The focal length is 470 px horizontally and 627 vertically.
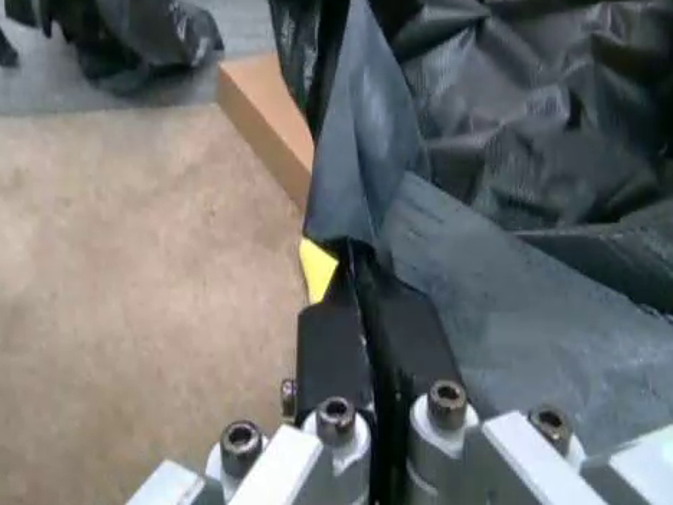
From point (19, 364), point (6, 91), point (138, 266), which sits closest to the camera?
point (19, 364)

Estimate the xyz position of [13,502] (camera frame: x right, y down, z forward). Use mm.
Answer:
(-278, 162, 373)

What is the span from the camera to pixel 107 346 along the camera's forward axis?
1.605 ft

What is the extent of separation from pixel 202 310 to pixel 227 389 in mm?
92

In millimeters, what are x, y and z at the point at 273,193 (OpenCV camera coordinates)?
(-99, -68, 724)

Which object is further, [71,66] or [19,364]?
[71,66]

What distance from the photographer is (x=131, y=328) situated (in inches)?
20.13

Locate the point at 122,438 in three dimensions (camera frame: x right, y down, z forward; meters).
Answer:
(-0.208, 0.135, 0.433)

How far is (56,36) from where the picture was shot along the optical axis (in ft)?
2.699

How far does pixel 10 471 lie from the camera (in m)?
0.387

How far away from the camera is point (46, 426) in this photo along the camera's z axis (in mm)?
419

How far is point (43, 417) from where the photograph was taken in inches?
16.66

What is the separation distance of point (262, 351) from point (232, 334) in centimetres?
3.9

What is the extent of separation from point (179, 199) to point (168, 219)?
0.038 metres

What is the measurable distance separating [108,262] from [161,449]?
212mm

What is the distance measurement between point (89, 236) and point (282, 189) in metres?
0.286

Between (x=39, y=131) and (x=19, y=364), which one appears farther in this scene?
(x=39, y=131)

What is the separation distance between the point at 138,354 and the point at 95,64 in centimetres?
47.7

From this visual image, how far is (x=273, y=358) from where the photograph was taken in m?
0.540

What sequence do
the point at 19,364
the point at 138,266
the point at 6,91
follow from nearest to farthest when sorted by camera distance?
the point at 19,364 < the point at 138,266 < the point at 6,91

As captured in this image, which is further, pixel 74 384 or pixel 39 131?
pixel 39 131

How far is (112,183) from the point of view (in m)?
0.640

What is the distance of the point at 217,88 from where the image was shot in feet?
2.700
